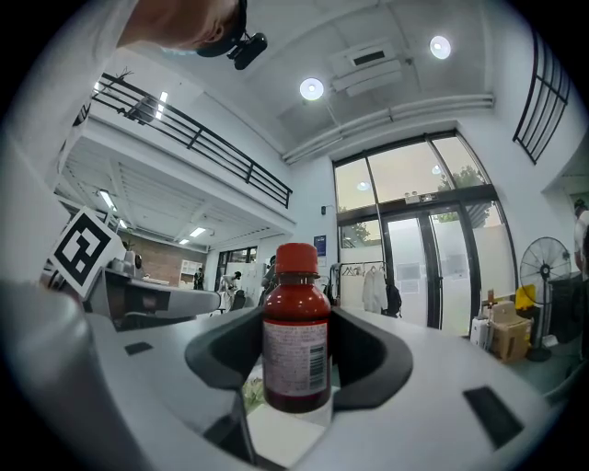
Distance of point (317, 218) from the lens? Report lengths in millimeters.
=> The camera is 3133 millimeters from point (317, 218).
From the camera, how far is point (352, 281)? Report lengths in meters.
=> Approximately 2.516 meters.
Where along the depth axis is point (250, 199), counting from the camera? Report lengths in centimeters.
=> I'd say 254.8 centimeters.
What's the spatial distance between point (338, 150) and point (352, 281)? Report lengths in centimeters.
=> That's roughly 333.2 centimeters.
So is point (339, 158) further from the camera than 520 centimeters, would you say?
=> No.
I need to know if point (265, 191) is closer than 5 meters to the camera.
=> Yes.
